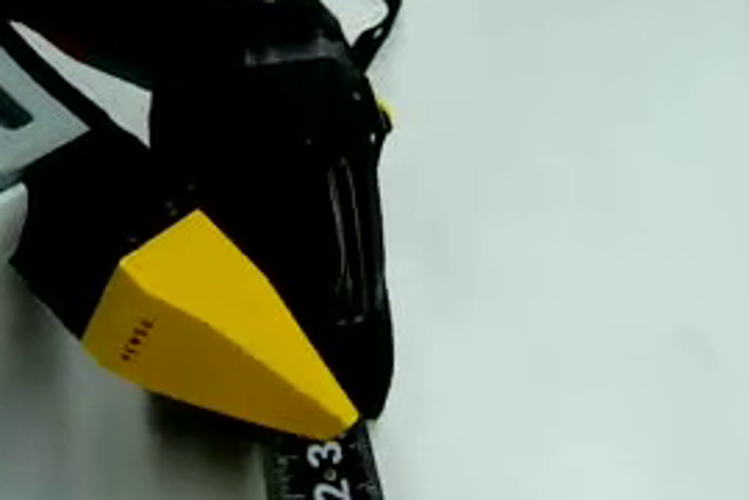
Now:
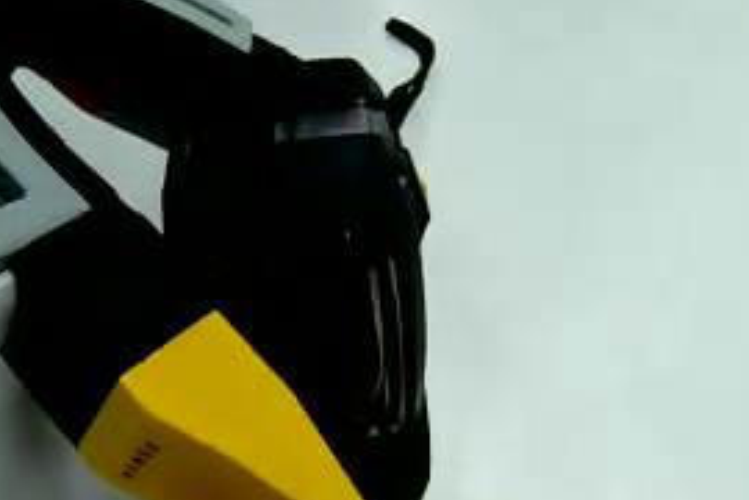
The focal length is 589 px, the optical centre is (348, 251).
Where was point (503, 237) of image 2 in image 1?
[472, 173]
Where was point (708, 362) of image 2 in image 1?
[671, 286]
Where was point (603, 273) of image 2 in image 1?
[568, 204]
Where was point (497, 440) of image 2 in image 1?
[470, 358]
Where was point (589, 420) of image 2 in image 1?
[556, 339]
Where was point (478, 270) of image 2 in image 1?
[448, 204]
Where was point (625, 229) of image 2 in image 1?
[589, 163]
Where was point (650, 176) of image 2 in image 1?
[614, 115]
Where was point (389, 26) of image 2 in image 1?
out of view
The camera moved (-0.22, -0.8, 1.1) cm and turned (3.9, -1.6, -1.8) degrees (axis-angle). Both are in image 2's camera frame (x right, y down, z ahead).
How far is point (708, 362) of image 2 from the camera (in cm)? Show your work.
In image 1: (671, 286)
Lens distortion: too large to triangulate
Depth by eye ≈ 15.2 cm
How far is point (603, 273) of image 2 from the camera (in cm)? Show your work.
In image 1: (568, 204)
Lens distortion: too large to triangulate
Depth by eye ≈ 18.4 cm
